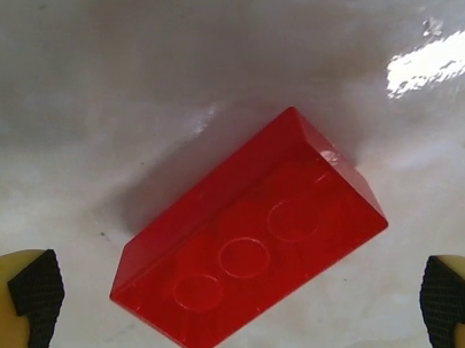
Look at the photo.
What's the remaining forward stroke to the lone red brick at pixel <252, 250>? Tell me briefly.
About 13 millimeters along the axis.
